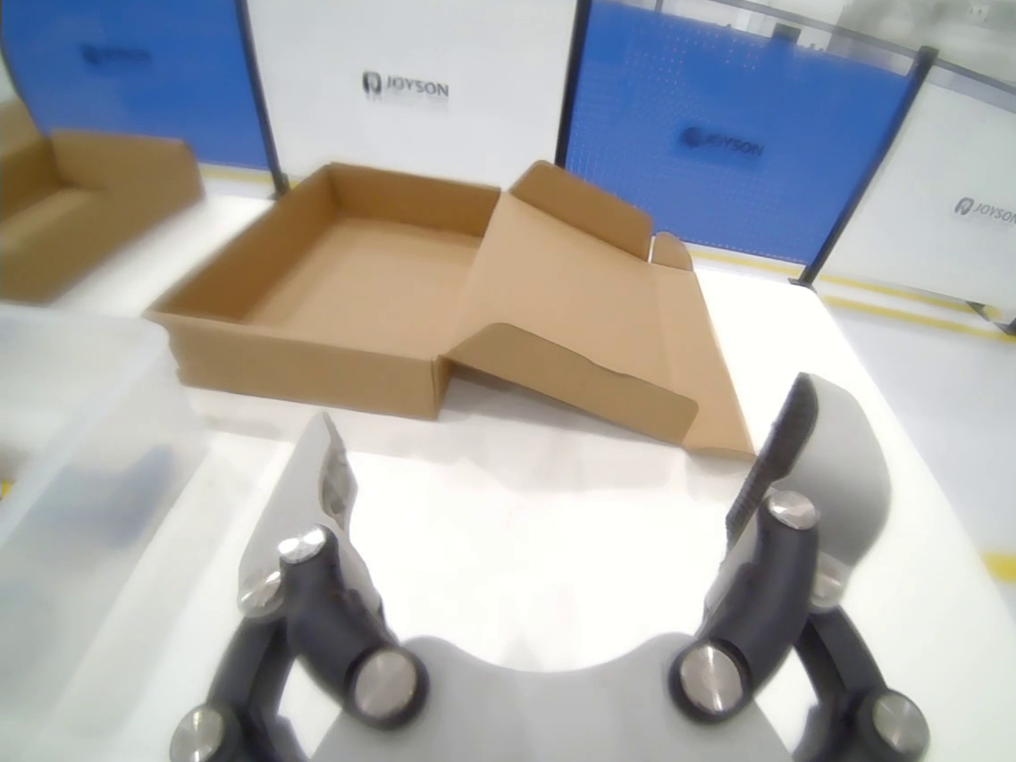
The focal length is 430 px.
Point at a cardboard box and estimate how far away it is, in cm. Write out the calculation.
Location: (367, 282)
Opposite edges: (215, 258), (708, 317)
Size in pixels = √((708 − 215)² + (317 − 258)²) = 497 px
True size ≈ 49.1 cm
Distance from the camera = focal length × true size ÷ size in pixels = 430 × 49.1 ÷ 497 = 42.5 cm
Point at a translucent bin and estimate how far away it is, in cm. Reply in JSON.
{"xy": [101, 433], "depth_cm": 19.9}
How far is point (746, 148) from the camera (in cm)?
203.8
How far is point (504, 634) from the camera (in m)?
0.245
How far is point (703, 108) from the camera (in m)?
1.930
